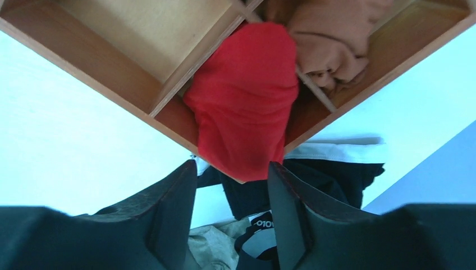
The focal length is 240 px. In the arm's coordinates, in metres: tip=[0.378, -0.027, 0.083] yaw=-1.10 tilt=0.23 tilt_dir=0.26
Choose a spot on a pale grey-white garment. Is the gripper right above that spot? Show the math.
Pale grey-white garment: pixel (210, 238)
Spot straight below the gripper: (230, 149)
Offset right in the picture: about -0.024 m
Offset up in the picture: about -0.177 m
Picture right, in the arm's axes = (cos(yaw), sin(yaw)) = (cos(-1.10), sin(-1.10)) = (0.454, -0.891)
Picture up, in the arm's axes = (-sin(yaw), cos(yaw)) = (0.891, 0.454)
Move = offset right * picture right + offset up * picture up = -0.024 * (0.454, -0.891) + (-0.177) * (0.891, 0.454) = (-0.169, -0.059) m
Target = tip + move = (0.378, -0.027) + (-0.169, -0.059) = (0.209, -0.086) m
Distance to move = sqrt((-0.169)^2 + (-0.059)^2) = 0.179 m
Lined up (within 0.02 m)? 0.179 >= 0.02, so no
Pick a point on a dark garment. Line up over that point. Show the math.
Dark garment: pixel (339, 178)
Spot straight below the gripper: (230, 149)
Offset right in the picture: about 0.104 m
Offset up in the picture: about -0.065 m
Picture right, in the arm's axes = (cos(yaw), sin(yaw)) = (cos(-1.10), sin(-1.10)) = (0.454, -0.891)
Picture up, in the arm's axes = (-sin(yaw), cos(yaw)) = (0.891, 0.454)
Move = offset right * picture right + offset up * picture up = 0.104 * (0.454, -0.891) + (-0.065) * (0.891, 0.454) = (-0.011, -0.122) m
Target = tip + move = (0.378, -0.027) + (-0.011, -0.122) = (0.367, -0.149) m
Distance to move = sqrt((-0.011)^2 + (-0.122)^2) = 0.122 m
Lined up to begin with (within 0.02 m)? 0.122 >= 0.02, so no
